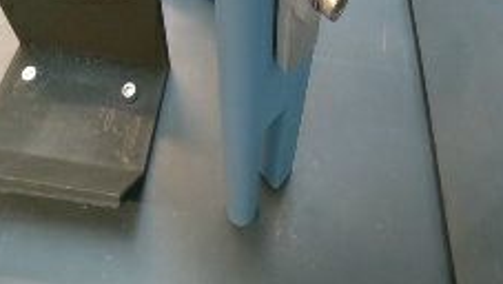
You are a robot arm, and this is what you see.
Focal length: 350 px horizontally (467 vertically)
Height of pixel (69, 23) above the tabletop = 32 mm
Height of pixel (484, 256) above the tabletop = 20 mm
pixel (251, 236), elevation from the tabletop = 0 mm
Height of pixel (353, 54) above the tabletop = 0 mm
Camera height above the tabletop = 223 mm
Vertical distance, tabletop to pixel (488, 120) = 35 mm
